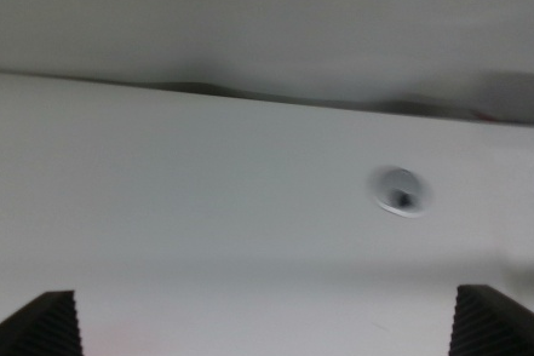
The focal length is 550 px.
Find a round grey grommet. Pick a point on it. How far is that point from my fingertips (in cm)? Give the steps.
Where the fingertips would meet: pixel (272, 332), depth ~ 11.9 cm
Round grey grommet: pixel (401, 194), depth ~ 55.2 cm
Ahead = object depth - fingertip depth = 55.2 - 11.9 = 43.3 cm
Right of the fingertips ~ 15.6 cm
Down from the fingertips ~ -2.2 cm
Distance = sqrt(ahead**2 + right**2 + down**2) = sqrt(43.3**2 + 15.6**2 + (-2.2)**2) = 46.1 cm
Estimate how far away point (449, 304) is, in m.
0.493
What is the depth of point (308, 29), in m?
0.532
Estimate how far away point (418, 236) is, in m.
0.527
